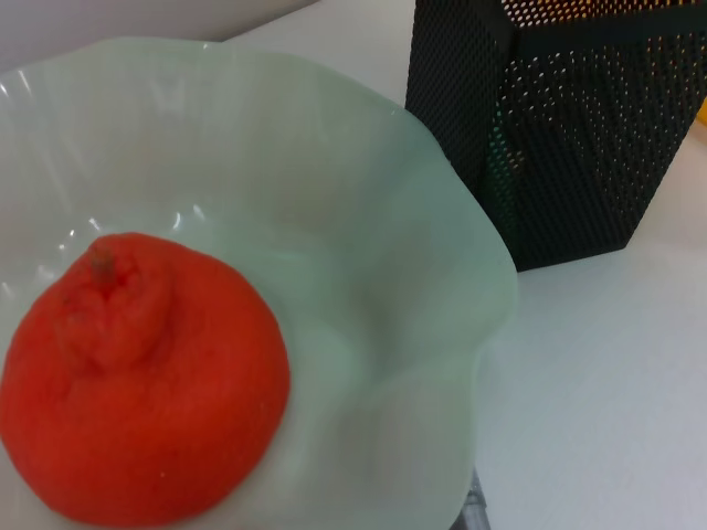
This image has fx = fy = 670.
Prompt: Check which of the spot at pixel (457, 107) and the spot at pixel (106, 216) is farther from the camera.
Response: It's the spot at pixel (106, 216).

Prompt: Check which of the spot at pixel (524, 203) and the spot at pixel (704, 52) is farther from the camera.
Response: It's the spot at pixel (524, 203).

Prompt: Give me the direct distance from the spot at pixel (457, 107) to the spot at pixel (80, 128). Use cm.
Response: It's about 13.8 centimetres.

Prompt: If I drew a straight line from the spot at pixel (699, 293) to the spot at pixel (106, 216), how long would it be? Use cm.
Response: Approximately 22.8 centimetres.

